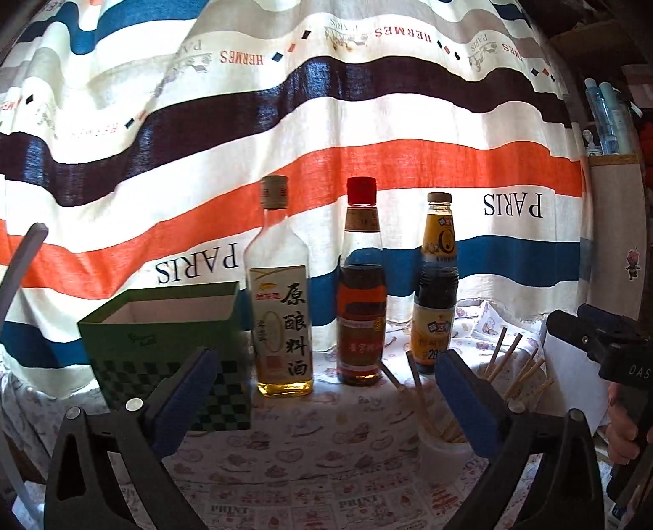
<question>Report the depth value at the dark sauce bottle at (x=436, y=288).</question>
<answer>30.2 centimeters.</answer>
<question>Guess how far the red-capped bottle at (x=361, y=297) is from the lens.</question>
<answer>29.0 centimeters.</answer>
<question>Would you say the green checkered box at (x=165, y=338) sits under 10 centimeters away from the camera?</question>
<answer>No.</answer>
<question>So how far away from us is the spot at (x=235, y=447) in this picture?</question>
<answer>24.6 centimeters.</answer>
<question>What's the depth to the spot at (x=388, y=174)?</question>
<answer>30.8 centimeters.</answer>
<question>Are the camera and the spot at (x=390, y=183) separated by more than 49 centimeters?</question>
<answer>No.</answer>
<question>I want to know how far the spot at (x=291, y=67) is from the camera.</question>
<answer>26.5 centimeters.</answer>
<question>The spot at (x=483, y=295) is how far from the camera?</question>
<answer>38.1 centimeters.</answer>
